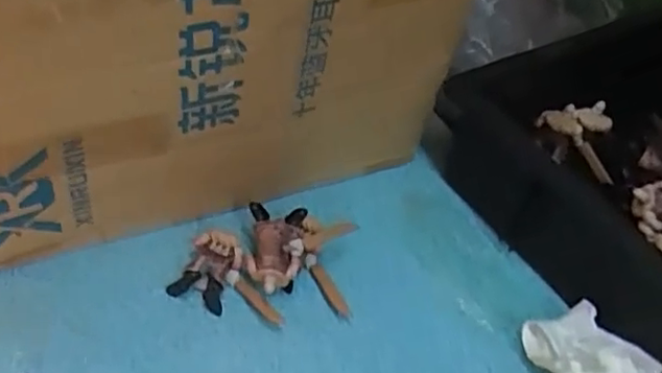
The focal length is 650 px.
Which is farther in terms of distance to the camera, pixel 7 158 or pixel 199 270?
pixel 199 270

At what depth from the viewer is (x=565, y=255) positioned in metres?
0.484

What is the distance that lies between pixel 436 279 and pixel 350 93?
5.75 inches

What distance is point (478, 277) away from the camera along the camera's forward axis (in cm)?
48.9

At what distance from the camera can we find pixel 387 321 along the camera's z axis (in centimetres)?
45.0

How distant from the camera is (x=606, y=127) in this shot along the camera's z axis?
551mm

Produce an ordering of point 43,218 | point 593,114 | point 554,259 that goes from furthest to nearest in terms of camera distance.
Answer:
point 593,114 → point 554,259 → point 43,218

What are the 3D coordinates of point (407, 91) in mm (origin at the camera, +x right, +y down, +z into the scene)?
(53, -69, 472)

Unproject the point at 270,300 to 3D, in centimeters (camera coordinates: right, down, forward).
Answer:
(-4.2, 7.6, 44.7)

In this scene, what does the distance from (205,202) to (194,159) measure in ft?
0.167

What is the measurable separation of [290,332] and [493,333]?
0.445ft

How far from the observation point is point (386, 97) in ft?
1.530

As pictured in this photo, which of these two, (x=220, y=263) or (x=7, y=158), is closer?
(x=7, y=158)

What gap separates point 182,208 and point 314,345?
0.424 ft

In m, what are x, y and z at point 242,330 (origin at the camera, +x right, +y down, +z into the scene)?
(-0.059, 0.093, 0.429)

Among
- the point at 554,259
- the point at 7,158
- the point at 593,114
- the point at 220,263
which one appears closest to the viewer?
the point at 7,158

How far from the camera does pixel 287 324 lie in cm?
43.9

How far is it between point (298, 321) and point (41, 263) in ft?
0.585

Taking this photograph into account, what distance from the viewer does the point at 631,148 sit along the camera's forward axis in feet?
1.753

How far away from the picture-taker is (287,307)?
0.448 metres

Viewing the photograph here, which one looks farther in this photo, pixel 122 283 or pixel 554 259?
pixel 554 259

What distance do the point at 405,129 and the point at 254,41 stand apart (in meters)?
0.184

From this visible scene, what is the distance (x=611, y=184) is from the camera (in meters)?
0.547
